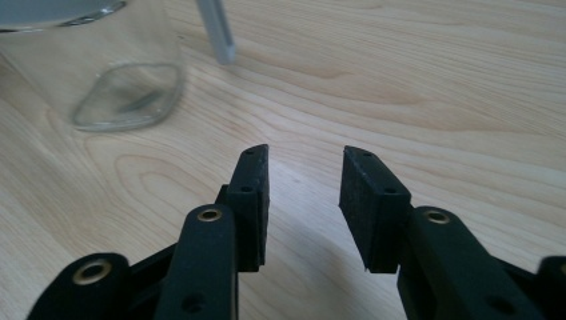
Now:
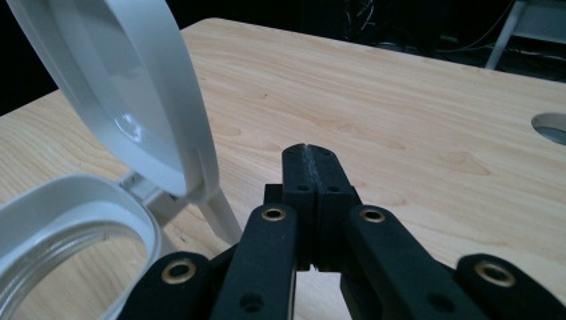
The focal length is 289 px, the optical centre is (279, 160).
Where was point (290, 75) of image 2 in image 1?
out of view
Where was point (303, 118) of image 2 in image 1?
out of view
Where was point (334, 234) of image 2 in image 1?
on the gripper
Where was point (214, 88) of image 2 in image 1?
out of view
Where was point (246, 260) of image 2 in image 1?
on the gripper
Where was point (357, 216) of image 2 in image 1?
on the gripper
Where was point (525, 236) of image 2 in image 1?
[480, 20]
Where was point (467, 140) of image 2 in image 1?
out of view
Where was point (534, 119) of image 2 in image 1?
out of view
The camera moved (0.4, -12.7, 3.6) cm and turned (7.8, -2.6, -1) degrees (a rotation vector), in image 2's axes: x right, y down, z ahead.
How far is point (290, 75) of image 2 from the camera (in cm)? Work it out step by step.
Same point in image 1: out of view, so can't triangulate
Estimated depth ≈ 36.5 cm
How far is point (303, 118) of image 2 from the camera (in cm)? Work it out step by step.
Same point in image 1: out of view, so can't triangulate
Estimated depth ≈ 30.2 cm
